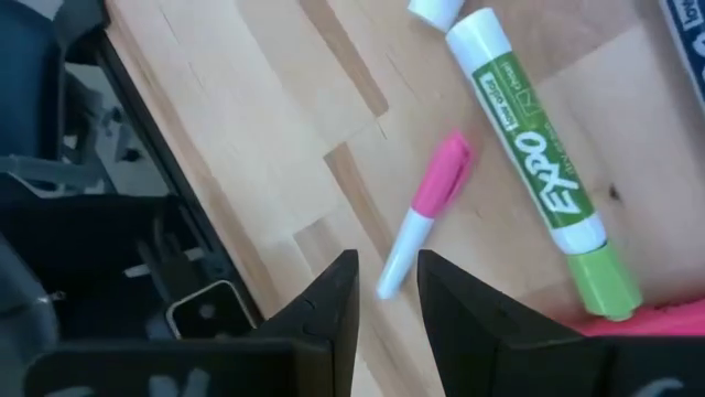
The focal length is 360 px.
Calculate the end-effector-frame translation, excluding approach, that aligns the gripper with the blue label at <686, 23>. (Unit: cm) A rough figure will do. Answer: 9cm right / 7cm up
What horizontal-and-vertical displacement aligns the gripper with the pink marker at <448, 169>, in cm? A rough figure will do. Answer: 3cm right / 2cm up
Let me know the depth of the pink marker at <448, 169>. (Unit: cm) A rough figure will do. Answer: 15cm
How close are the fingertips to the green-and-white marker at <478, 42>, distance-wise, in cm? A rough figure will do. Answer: 8cm
